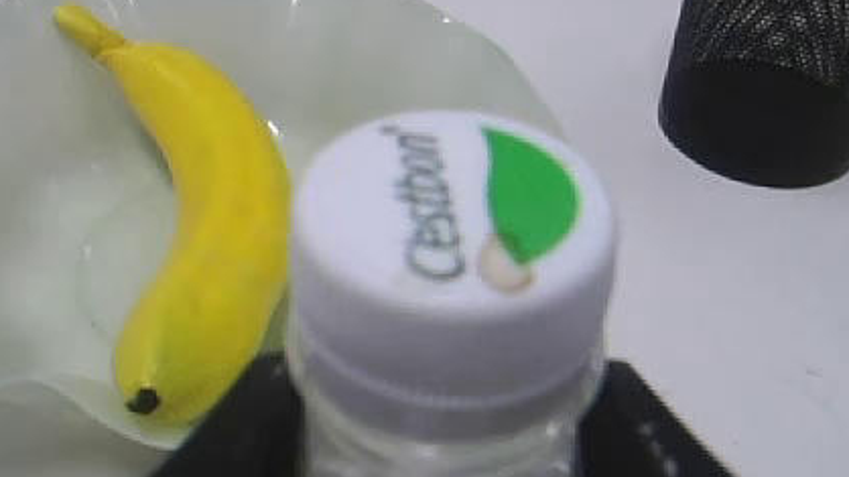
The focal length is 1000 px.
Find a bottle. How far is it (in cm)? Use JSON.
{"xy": [453, 232], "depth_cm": 8.7}
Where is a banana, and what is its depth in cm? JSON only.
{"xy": [187, 337], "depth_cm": 22.9}
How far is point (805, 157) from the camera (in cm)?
35.8
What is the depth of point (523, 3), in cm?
46.6
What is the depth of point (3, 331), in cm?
28.6
